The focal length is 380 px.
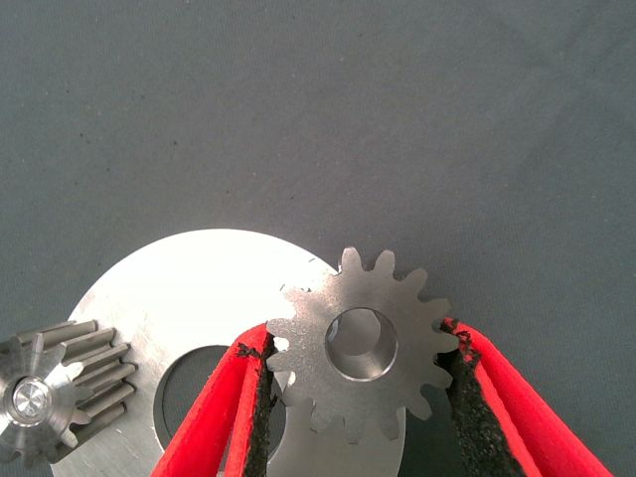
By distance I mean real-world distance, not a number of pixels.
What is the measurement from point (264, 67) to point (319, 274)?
11.1 centimetres

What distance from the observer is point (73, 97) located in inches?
6.23

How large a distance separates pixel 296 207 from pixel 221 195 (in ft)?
0.101

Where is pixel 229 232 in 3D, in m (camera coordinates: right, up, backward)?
(-0.037, 0.000, -0.147)

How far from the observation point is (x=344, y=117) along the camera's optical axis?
15.3 centimetres

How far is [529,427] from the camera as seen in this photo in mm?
65

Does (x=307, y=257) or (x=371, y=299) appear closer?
(x=371, y=299)

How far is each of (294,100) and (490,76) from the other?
3.13 inches

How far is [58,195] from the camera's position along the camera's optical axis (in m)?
0.157

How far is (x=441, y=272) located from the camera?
14.9 cm

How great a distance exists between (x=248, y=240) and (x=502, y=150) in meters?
0.106

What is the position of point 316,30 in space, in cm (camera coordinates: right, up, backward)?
(-0.3, 8.3, -15.6)

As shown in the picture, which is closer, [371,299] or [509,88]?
[371,299]

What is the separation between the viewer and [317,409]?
0.077 meters

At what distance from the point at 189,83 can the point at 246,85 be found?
0.079ft

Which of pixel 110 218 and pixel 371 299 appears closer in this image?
pixel 371 299

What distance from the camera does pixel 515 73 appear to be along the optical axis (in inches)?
5.98

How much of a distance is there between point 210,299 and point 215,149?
6.0 cm

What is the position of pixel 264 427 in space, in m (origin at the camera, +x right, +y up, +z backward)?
(-0.011, -0.038, -0.073)

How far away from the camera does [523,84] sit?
0.152m

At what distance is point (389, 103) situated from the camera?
15.3 centimetres
